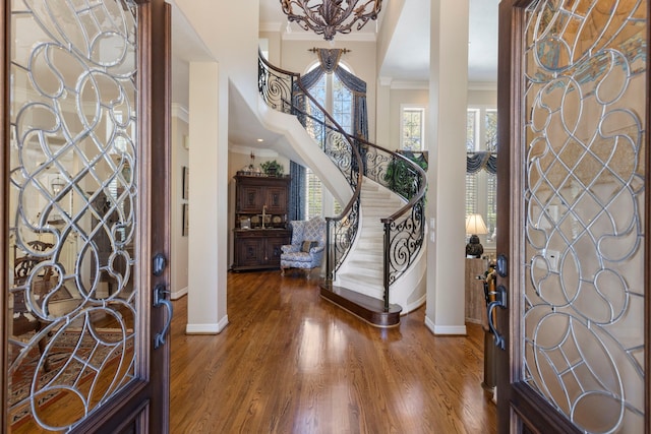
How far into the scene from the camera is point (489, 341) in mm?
2389

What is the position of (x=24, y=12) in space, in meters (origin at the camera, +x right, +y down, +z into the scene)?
(-0.77, -0.53, 0.82)

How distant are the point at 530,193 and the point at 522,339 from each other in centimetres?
56

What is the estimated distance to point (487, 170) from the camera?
7664 millimetres

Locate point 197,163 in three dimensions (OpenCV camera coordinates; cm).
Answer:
(-144, -61, 361)

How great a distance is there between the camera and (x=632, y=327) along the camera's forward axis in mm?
952

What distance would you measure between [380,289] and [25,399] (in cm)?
396

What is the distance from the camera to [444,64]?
140 inches

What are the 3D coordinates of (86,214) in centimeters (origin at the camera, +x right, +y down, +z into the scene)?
(-80, -1, 107)

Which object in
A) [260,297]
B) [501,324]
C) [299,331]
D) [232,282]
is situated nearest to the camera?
[501,324]

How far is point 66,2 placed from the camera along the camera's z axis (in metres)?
0.98

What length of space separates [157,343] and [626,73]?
1811 mm

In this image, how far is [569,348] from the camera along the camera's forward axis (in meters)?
1.20

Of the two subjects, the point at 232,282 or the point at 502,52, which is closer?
the point at 502,52

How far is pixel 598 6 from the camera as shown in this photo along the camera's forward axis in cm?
102

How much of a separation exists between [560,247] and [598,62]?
62cm

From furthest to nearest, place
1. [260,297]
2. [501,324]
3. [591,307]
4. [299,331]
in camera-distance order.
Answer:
[260,297]
[299,331]
[501,324]
[591,307]

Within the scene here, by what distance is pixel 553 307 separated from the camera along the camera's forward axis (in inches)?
46.0

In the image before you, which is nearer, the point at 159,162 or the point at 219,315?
the point at 159,162

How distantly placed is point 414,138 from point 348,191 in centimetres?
275

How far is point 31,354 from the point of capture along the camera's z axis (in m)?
0.96

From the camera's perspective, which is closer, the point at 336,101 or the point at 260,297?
the point at 260,297

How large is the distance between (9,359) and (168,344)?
0.60 meters
